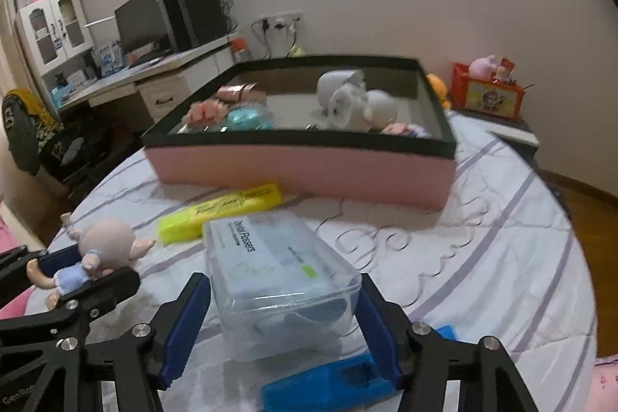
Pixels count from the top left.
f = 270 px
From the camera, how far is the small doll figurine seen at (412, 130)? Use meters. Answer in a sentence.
The small doll figurine seen at (412, 130) appears at a camera distance of 0.207 m.
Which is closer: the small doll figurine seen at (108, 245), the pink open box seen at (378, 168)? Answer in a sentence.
Of the small doll figurine seen at (108, 245) and the pink open box seen at (378, 168), the lower depth value goes to the small doll figurine.
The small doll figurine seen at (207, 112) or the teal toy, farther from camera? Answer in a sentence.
Comparing the teal toy and the small doll figurine seen at (207, 112), the more distant object is the teal toy.
